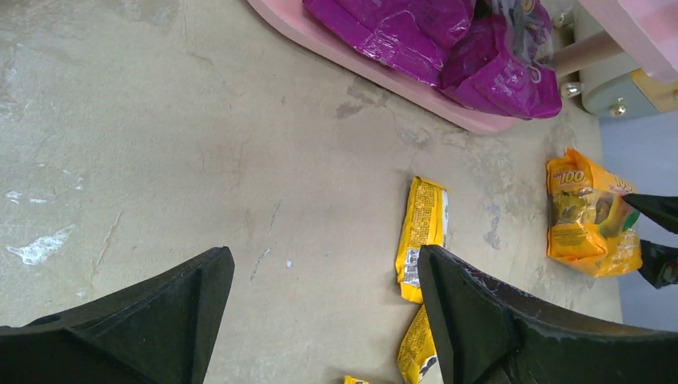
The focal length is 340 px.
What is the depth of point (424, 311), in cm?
32.5
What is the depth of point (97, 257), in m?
0.211
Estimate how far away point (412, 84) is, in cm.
33.8
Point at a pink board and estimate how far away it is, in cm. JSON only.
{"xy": [283, 19], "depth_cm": 27.0}
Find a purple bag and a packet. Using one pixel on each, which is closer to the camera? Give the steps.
Purple bag: at (403, 32), depth ≈ 27.6 cm
Packet: at (594, 242), depth ≈ 44.8 cm
Compare the depths: 27.6 < 44.8
Closer to the camera: purple bag
